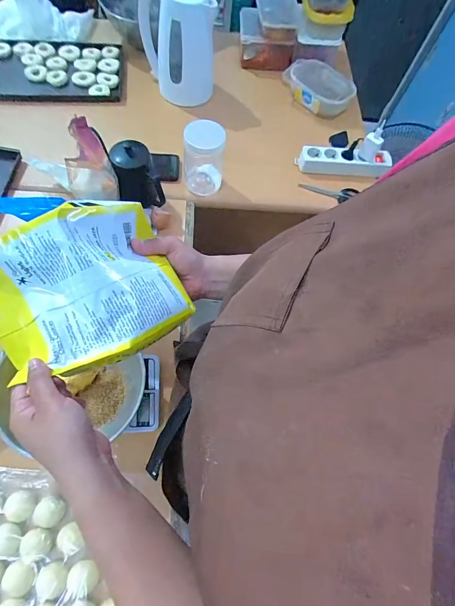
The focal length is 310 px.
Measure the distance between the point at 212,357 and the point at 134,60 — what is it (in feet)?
3.919

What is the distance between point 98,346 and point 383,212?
0.277 m

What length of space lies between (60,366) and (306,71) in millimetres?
1053

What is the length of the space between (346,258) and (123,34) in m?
1.143

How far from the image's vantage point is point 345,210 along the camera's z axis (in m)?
0.230

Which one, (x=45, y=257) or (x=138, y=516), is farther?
(x=45, y=257)

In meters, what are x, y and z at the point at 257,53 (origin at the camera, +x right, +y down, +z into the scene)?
(0.085, -0.727, 0.990)

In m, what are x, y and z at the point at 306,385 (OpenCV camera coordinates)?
(0.047, 0.051, 0.188)

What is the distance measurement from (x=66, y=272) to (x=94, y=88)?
2.750 ft

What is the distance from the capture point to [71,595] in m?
0.410

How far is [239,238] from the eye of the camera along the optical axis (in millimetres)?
900

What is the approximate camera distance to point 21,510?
45.6 cm

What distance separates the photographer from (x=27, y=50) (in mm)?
952

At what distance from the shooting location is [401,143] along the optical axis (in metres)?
1.331

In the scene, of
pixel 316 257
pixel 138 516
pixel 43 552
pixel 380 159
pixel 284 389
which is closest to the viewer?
pixel 284 389

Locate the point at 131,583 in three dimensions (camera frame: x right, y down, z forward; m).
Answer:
(-0.075, 0.219, 0.223)

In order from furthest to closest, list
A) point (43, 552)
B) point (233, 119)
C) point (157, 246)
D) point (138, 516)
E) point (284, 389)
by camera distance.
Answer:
1. point (233, 119)
2. point (43, 552)
3. point (157, 246)
4. point (138, 516)
5. point (284, 389)

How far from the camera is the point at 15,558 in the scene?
1.380ft

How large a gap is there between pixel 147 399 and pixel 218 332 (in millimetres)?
348

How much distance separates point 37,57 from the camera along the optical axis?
94.3 cm

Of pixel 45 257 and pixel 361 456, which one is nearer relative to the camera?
pixel 361 456

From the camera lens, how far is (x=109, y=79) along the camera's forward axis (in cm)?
93.7

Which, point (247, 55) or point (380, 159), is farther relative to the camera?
point (247, 55)
